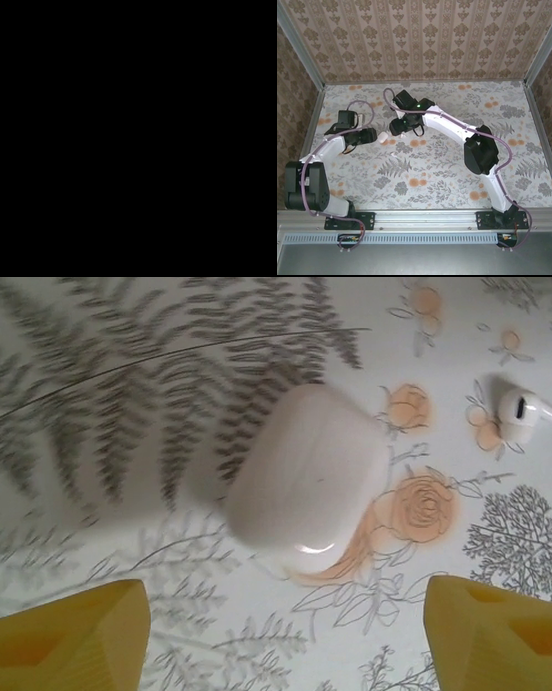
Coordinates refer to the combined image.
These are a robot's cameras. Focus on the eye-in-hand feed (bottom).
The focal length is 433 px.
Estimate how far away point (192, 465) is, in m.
0.149
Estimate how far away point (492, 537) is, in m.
0.177
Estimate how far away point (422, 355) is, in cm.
17.3
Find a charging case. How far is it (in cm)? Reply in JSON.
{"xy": [309, 478], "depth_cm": 13.8}
